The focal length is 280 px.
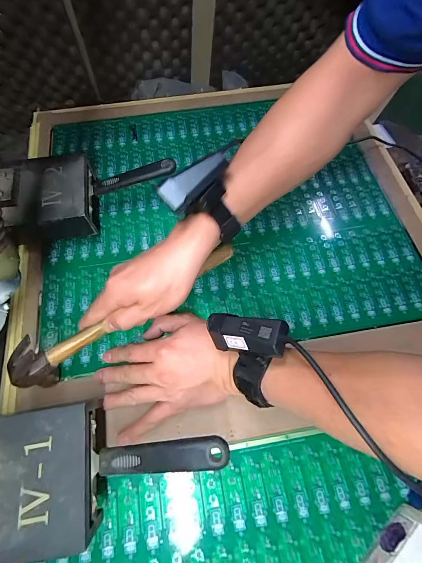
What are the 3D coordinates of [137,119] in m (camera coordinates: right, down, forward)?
(-0.143, -0.311, 0.479)

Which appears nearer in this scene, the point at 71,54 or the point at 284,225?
the point at 284,225

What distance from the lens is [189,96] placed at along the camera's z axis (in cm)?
50.4

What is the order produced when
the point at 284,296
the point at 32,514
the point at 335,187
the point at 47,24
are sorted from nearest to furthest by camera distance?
the point at 32,514 < the point at 284,296 < the point at 335,187 < the point at 47,24

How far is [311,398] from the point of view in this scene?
262mm

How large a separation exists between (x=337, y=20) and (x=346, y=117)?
620mm

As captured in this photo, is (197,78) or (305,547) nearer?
(305,547)

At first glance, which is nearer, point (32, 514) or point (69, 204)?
point (32, 514)

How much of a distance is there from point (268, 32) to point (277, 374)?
80.5cm

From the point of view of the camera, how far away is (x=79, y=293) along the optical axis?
14.99 inches

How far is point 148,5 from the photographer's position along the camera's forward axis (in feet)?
1.713

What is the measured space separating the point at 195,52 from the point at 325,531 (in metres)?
0.923

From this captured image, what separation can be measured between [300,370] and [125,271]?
18.7 centimetres

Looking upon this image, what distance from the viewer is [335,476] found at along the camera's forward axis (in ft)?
1.169

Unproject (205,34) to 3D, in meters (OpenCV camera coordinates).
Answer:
(-0.014, -0.630, 0.621)

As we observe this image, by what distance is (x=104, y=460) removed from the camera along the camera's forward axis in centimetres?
27.7

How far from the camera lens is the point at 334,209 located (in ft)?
1.491

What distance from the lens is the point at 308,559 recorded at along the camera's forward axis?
1.097ft

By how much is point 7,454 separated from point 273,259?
0.368 metres

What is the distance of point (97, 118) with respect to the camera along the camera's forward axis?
47.5 centimetres

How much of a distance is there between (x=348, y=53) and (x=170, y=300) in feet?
0.952

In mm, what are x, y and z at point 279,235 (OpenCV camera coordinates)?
(103, -75, 433)

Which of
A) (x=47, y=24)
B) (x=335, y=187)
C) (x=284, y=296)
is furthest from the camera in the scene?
(x=47, y=24)
